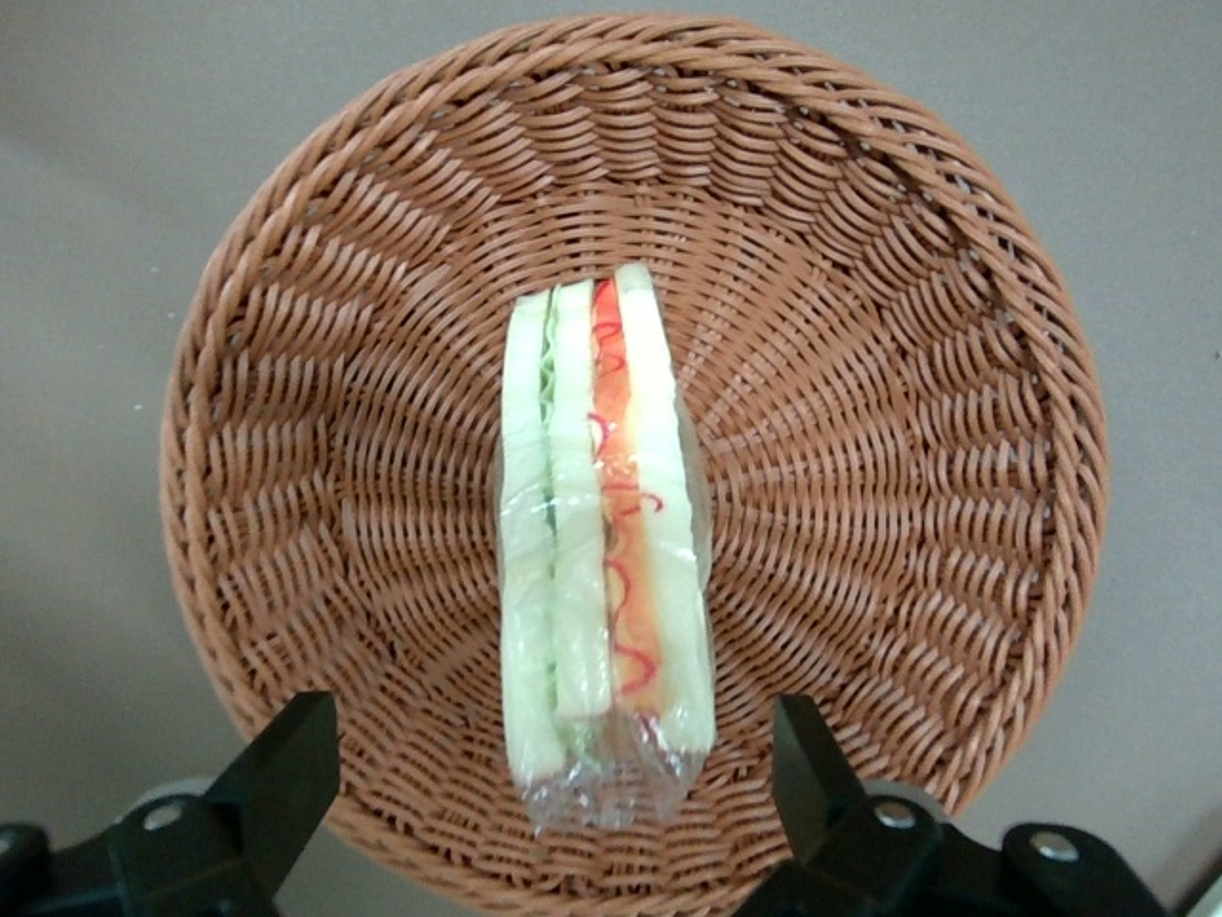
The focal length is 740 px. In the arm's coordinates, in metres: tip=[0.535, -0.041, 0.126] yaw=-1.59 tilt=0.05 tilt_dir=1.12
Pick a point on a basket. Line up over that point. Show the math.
Basket: pixel (888, 383)
Going straight down, the gripper lands at: (561, 705)
Gap right in the picture ≈ 0.105 m
Gap up in the picture ≈ 0.066 m
Picture right, in the arm's axes = (cos(yaw), sin(yaw)) = (cos(-1.59), sin(-1.59)) = (-0.019, -1.000)
Picture up, in the arm's axes = (-sin(yaw), cos(yaw)) = (1.000, -0.019)
Move = gap right × picture right + gap up × picture up = 0.105 × (-0.019, -1.000) + 0.066 × (1.000, -0.019) = (0.064, -0.106) m
Target = tip + move = (0.535, -0.041) + (0.064, -0.106) = (0.599, -0.147) m
Distance to move = √(0.064² + (-0.106)²) = 0.124 m
Lined up already (within 0.02 m)? 0.124 ≥ 0.02, so no
